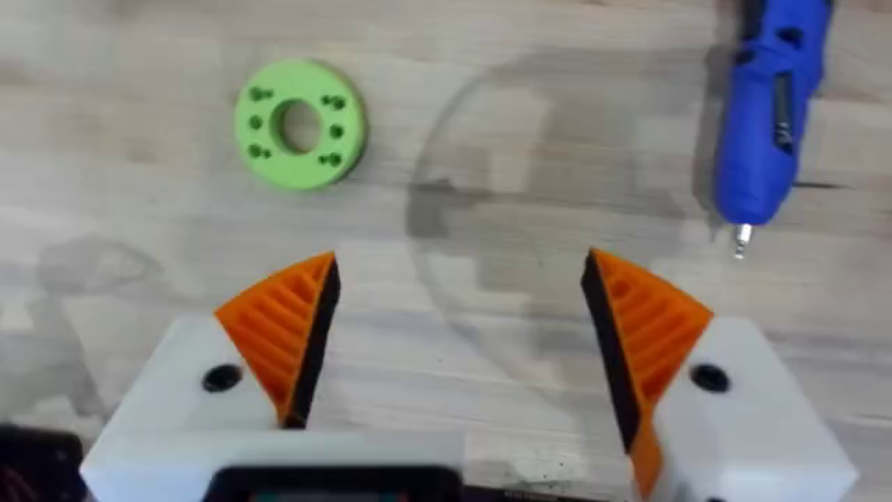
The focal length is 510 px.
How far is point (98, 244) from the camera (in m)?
0.405
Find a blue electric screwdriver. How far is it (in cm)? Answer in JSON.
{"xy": [778, 60], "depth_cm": 30.4}
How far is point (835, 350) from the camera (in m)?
0.383
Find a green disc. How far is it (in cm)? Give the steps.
Pixel: (293, 81)
Endpoints: (236, 125), (365, 125)
Span in the image = 365 − 236 = 129 px
Real span ≈ 9.1 cm
Depth = focal length × real span / span in the image = 510 × 9.1 / 129 = 36.0 cm
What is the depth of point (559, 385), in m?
0.406
